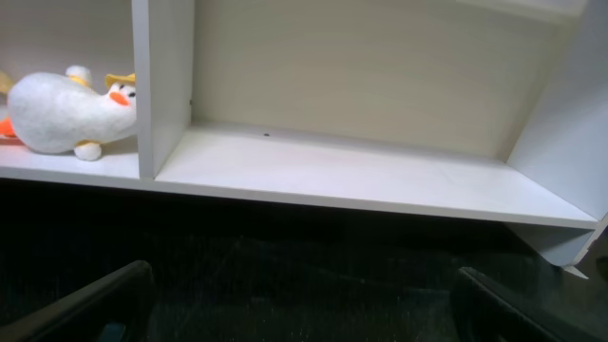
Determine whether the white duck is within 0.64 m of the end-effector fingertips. yes
